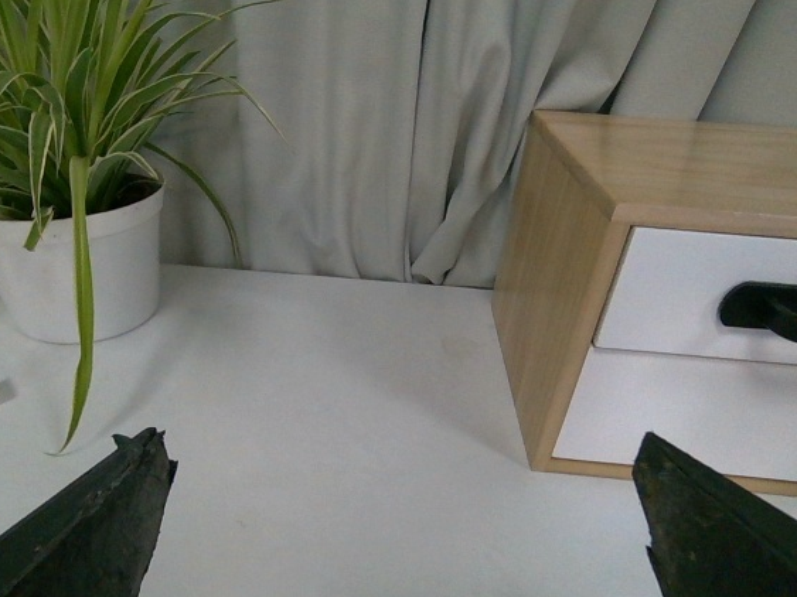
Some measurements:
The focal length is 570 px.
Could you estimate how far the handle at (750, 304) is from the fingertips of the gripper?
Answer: The gap is 12.1 inches.
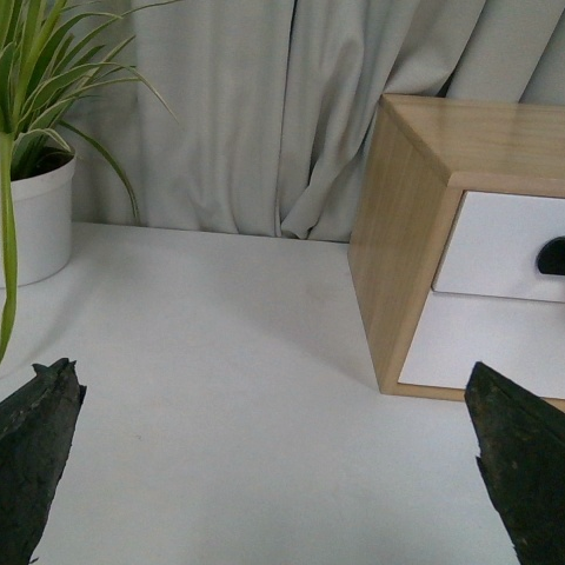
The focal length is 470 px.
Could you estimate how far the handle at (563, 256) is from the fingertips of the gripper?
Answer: The gap is 12.1 inches.
